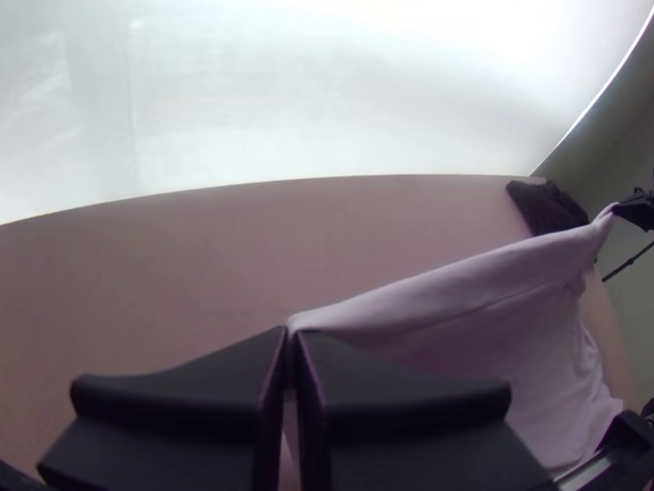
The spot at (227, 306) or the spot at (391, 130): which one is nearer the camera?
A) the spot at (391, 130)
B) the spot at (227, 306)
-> B) the spot at (227, 306)
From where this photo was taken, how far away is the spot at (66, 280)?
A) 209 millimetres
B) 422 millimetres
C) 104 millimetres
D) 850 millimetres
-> A) 209 millimetres
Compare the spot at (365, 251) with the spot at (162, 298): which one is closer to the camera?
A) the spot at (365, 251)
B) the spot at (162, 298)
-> B) the spot at (162, 298)
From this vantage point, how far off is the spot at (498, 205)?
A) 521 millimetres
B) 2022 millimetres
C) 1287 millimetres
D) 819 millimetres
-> A) 521 millimetres
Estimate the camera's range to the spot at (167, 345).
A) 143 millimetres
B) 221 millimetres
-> B) 221 millimetres
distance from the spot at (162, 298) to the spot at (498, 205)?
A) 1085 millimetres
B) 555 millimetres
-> B) 555 millimetres
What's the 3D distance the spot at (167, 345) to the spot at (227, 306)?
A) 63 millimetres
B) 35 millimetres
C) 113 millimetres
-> A) 63 millimetres
